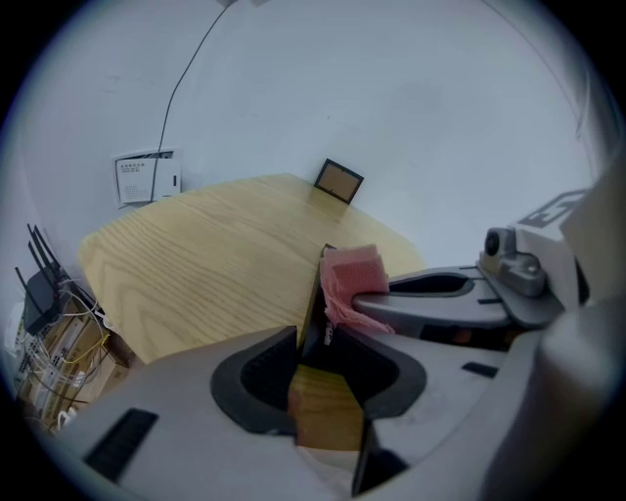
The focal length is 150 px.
[request] At what distance from the camera does the cloth located at <352, 278> appear? Answer in a sentence.
[reply] The depth of the cloth located at <352, 278> is 110 mm.
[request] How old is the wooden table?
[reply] Can't tell from the photo.
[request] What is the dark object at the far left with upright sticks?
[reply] It looks like a router with several antennas.
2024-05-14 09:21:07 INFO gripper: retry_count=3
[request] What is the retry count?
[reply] The retry count is 3.
[request] What's the distance to the point at <198, 313> from the camera position? Answer in a sentence.
[reply] The point at <198, 313> sits 87 mm from the camera.
[request] depth of the point at <297, 248>
Answer in a sentence.
[reply] The point at <297, 248> is at a depth of 197 mm.
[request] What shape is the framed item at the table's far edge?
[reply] It is rectangular.
[request] closest to cam between the point at <217, 133> and the point at <278, 239>? Answer in a sentence.
[reply] Looking at the point at <217, 133> and the point at <278, 239>, the camera sits closer to the point at <278, 239>.
